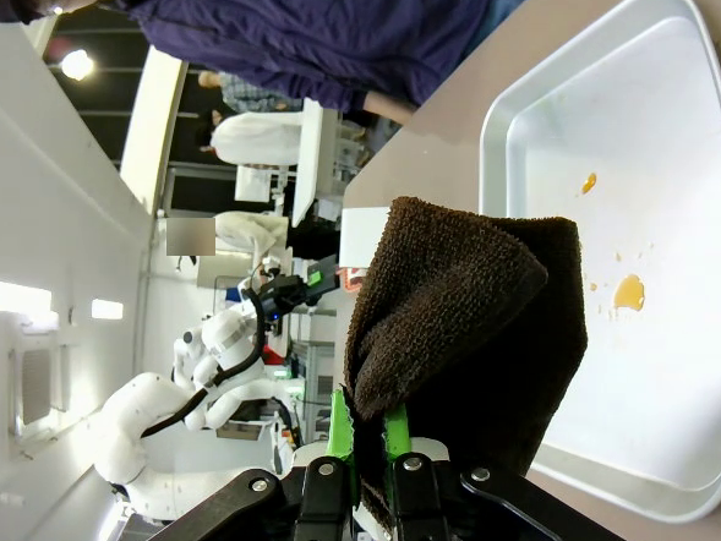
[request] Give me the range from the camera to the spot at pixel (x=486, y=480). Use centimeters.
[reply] approximately 9.2 cm
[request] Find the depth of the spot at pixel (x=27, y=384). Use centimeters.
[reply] approximately 230.9 cm
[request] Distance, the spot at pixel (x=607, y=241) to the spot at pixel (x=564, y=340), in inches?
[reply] approximately 8.6 in
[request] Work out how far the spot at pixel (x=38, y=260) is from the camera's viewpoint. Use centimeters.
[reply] approximately 252.4 cm
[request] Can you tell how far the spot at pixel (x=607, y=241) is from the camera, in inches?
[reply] approximately 12.4 in
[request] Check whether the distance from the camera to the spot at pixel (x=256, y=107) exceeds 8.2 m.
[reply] no
